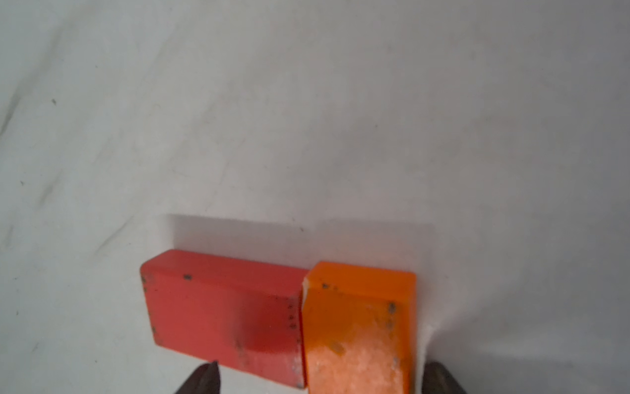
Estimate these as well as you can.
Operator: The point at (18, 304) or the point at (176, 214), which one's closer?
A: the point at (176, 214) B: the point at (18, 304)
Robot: A
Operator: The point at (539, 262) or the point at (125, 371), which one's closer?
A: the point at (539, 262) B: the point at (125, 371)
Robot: A
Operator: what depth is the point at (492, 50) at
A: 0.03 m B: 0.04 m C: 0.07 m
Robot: C
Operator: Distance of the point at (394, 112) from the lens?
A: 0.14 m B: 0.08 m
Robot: B
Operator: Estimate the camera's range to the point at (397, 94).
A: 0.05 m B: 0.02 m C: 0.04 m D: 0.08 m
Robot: D
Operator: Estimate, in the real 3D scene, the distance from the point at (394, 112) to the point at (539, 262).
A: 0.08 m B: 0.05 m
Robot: B
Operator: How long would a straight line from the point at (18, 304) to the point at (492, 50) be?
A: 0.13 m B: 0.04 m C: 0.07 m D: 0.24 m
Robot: D
